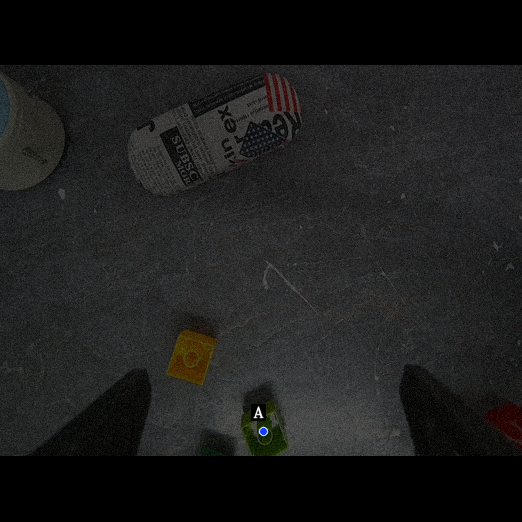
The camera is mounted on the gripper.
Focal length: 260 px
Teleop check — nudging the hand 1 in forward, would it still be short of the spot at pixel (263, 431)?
Yes

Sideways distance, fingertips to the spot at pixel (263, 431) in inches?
Left by 0.4 in

